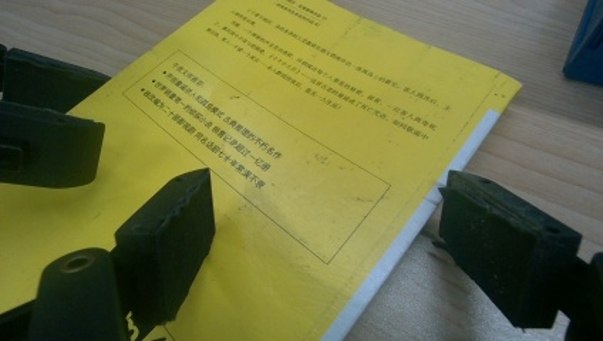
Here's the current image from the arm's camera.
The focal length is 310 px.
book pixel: <285, 162>
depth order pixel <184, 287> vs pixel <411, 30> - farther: Pixel <411, 30>
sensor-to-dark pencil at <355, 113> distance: Dark pencil not visible
